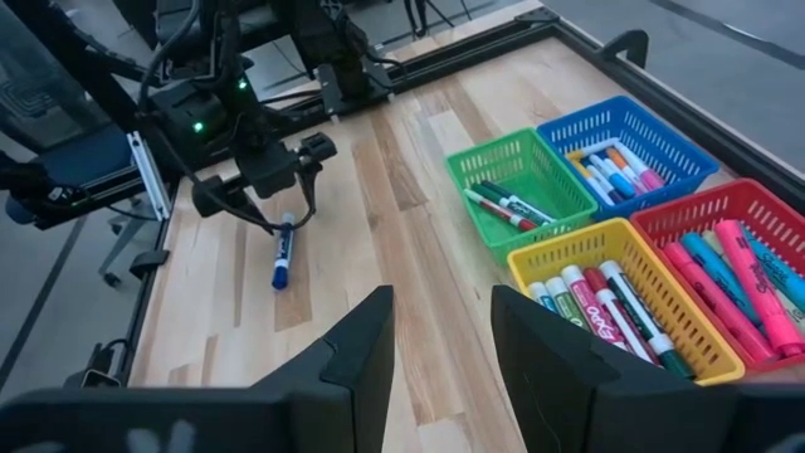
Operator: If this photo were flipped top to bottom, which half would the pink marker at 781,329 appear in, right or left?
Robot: right
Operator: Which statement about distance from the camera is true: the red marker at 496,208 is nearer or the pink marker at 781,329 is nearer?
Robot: the pink marker is nearer
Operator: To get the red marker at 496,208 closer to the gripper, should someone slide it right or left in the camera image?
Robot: left
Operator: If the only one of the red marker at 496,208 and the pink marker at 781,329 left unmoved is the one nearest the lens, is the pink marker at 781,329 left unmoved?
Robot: yes
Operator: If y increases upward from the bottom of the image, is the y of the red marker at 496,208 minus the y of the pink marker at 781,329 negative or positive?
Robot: positive
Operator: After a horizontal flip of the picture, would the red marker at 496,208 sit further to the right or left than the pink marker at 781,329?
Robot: right
